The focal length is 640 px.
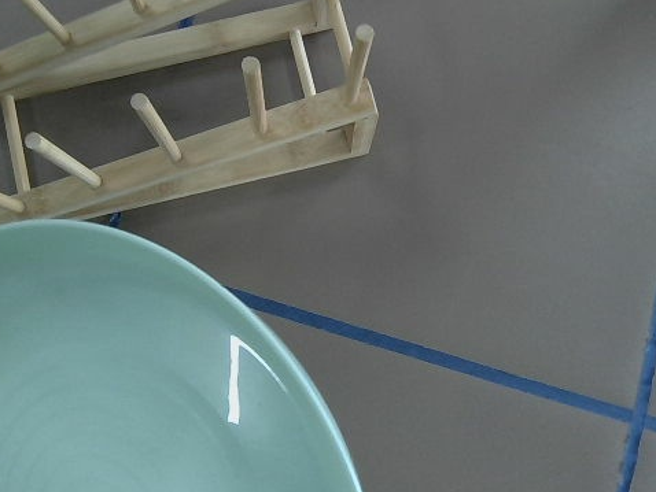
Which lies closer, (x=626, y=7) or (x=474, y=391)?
(x=474, y=391)

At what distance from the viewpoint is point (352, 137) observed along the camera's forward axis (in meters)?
0.439

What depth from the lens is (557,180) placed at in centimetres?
48.0

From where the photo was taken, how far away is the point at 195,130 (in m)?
0.475

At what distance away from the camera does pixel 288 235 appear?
1.526 ft

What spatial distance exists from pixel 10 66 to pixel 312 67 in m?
0.212

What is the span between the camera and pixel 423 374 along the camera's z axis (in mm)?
452

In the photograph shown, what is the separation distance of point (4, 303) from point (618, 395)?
1.356ft

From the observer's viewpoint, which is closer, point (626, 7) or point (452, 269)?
point (452, 269)

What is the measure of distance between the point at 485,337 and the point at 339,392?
11.2 cm

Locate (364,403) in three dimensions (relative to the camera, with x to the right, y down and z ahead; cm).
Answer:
(2.6, 11.1, 44.7)

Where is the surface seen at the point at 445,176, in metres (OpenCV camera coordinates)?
(0.088, -0.052, 0.477)

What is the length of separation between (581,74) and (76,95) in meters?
0.384

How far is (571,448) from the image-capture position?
17.60 inches

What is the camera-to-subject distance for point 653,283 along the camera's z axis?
0.469m

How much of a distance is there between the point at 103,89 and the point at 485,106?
0.288m

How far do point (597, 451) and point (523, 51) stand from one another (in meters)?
0.303

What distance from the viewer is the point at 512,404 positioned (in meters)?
0.451

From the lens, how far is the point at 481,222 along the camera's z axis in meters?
0.472

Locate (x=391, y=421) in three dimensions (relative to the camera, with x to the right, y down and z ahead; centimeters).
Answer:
(4.5, 12.3, 44.5)

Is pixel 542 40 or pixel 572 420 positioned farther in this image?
pixel 542 40
